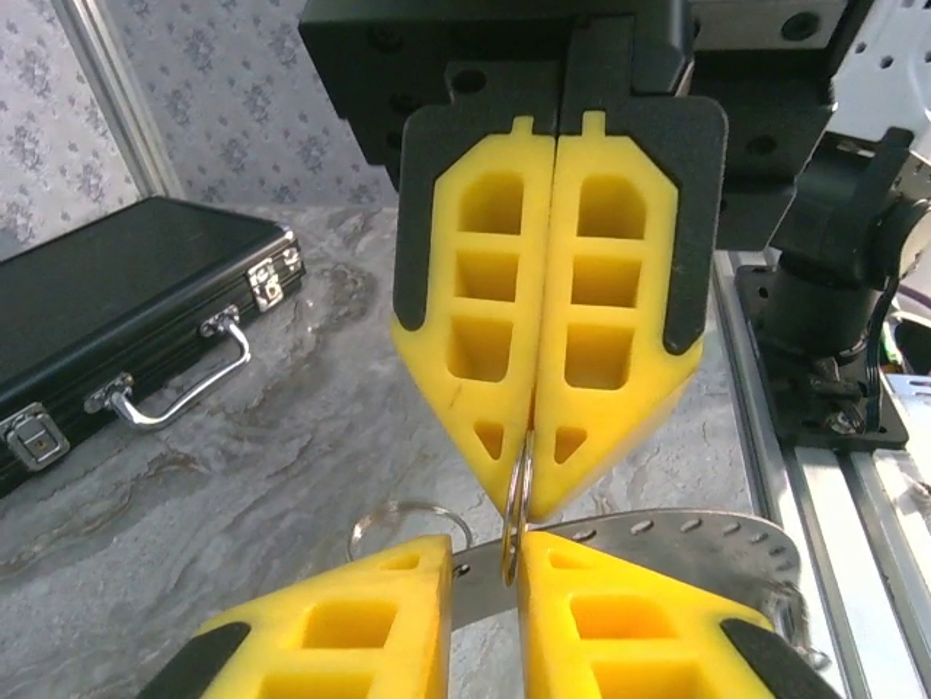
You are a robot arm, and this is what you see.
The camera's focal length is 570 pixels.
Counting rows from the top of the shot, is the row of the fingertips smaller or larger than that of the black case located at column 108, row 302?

Larger

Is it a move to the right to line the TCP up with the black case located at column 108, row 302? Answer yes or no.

No

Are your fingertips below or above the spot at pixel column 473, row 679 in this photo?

Above

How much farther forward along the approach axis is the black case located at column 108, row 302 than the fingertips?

Around 12.4 in

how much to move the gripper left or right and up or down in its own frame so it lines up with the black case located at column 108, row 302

10.7 in to the left / 2.9 in down

